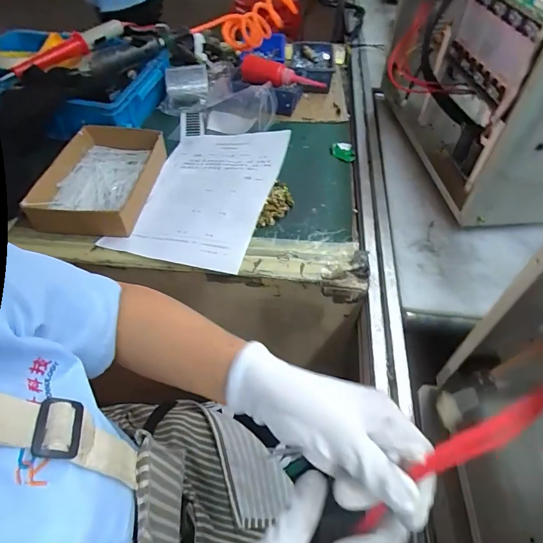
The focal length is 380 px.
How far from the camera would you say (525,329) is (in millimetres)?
352

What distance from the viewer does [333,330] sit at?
1.908 feet

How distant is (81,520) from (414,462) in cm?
21.1

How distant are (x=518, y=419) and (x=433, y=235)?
39.4 centimetres

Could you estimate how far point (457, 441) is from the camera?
24.3cm

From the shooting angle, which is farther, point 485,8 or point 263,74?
point 263,74

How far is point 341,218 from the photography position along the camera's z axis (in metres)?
0.574

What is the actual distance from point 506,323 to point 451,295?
0.140 metres

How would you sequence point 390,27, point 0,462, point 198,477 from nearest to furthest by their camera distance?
point 0,462, point 198,477, point 390,27

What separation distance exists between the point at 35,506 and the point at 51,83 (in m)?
0.705

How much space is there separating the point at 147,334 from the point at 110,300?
4.7 cm

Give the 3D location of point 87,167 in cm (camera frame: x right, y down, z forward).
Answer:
(-29.9, -16.9, 62.0)

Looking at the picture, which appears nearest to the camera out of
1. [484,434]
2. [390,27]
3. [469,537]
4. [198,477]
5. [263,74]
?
[484,434]

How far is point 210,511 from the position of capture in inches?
19.89

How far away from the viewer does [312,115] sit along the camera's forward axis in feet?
2.543

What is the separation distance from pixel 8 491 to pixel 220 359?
16.2cm

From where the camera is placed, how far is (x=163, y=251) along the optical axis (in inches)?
20.40

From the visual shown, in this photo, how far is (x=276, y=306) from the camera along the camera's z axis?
0.555m

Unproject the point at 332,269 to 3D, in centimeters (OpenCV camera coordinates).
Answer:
(8.1, -0.2, 50.6)

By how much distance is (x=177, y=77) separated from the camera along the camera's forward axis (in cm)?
78.0

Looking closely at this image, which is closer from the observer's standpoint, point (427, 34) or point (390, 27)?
point (427, 34)

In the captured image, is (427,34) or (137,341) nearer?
(137,341)

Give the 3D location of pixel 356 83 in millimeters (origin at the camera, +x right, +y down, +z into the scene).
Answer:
(210, -465, 942)
